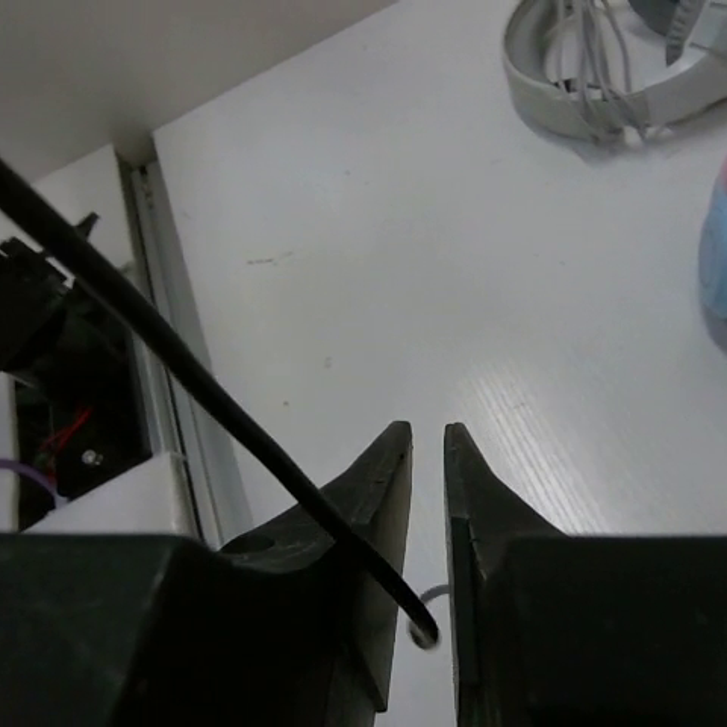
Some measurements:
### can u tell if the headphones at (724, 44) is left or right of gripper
right

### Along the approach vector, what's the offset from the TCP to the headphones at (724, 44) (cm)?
33

